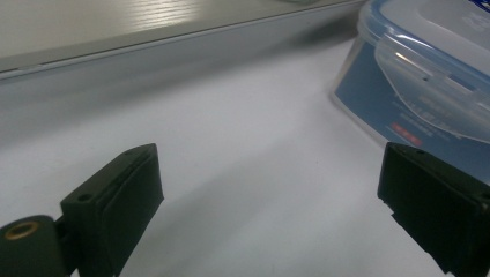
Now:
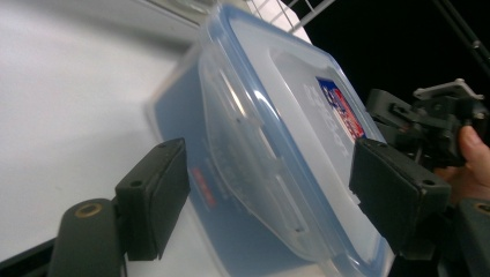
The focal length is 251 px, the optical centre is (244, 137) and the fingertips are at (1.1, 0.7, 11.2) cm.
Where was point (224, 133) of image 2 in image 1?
[412, 89]
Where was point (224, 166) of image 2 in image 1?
[422, 113]
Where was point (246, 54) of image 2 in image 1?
[409, 31]
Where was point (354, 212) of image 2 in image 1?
out of view
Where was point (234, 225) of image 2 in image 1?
[444, 151]
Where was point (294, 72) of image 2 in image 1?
[448, 12]
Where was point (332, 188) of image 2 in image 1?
out of view
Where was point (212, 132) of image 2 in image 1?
[399, 92]
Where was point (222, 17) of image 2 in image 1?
[375, 14]
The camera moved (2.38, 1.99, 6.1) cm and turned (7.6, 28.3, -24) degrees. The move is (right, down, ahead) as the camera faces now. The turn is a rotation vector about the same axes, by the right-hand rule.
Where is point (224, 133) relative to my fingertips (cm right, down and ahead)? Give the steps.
Match in image 1: (412, 89)
Lens distortion: small
With the camera's turn undone = (412, 89) rotated by (-7.6, -28.3, 24) degrees = (268, 164)
Shift in x = 268 - 224 = 44 px
Pixels from centre = 268 - 244 = 24 px
Depth = (focal length * move right - pixels from centre * move ahead) / shift = (251 * 2.38 - 24 * 6.1) / 44 = (597.38 - 146.4) / 44 = 450.98 / 44 = 10.2 cm
Right of the camera = (x - centre x) * depth / focal length = (224 - 244) * 10.2 / 251 = -0.8 cm
Down from the camera = (y - centre y) * depth / focal length = (133 - 137) * 10.2 / 251 = -0.2 cm
Offset = (right, down, depth) - fingertips = (-0.8, -0.2, 10.2) - (1.1, 0.7, 11.2) = (-1.9, -0.9, -1.0) cm
Would the fingertips close on that exact spot? maybe
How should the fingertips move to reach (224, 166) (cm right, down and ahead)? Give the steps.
Match in image 1: (422, 113)
Lens distortion: small
With the camera's turn undone = (422, 113) rotated by (-7.6, -28.3, 24) degrees = (268, 186)
Shift in x = 268 - 224 = 44 px
Pixels from centre = 268 - 244 = 24 px
Depth = (focal length * move right - pixels from centre * move ahead) / shift = (251 * 2.38 - 24 * 6.1) / 44 = (597.38 - 146.4) / 44 = 450.98 / 44 = 10.2 cm
Right of the camera = (x - centre x) * depth / focal length = (224 - 244) * 10.2 / 251 = -0.8 cm
Down from the camera = (y - centre y) * depth / focal length = (166 - 137) * 10.2 / 251 = 1.2 cm
Offset = (right, down, depth) - fingertips = (-0.8, 1.2, 10.2) - (1.1, 0.7, 11.2) = (-1.9, 0.5, -1.0) cm
Would the fingertips close on that exact spot? yes
